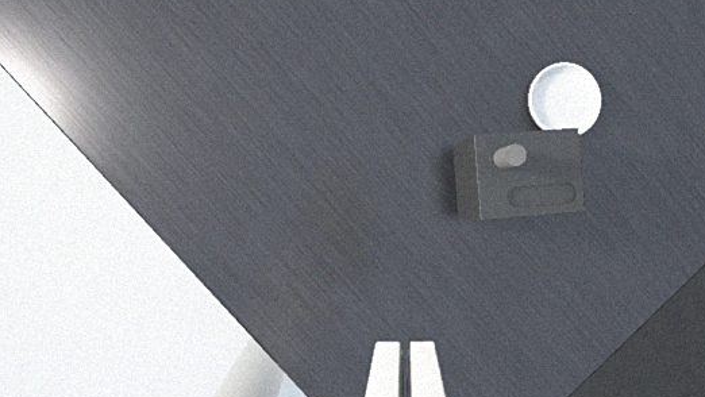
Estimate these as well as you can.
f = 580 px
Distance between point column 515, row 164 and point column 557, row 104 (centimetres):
13.2
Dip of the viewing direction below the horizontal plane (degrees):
89
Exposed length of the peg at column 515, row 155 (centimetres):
2.8
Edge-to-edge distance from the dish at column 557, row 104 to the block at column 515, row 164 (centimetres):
0.4
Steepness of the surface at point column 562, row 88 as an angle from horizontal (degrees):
0
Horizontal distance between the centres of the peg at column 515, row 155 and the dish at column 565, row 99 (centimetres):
8.7
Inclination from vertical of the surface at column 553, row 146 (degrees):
90
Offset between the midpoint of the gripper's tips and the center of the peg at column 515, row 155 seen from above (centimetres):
12.1
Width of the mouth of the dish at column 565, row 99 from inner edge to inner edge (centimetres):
5.7
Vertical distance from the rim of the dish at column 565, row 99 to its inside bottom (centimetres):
0.9
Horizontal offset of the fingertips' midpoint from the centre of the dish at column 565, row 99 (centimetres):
20.8
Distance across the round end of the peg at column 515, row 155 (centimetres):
1.4
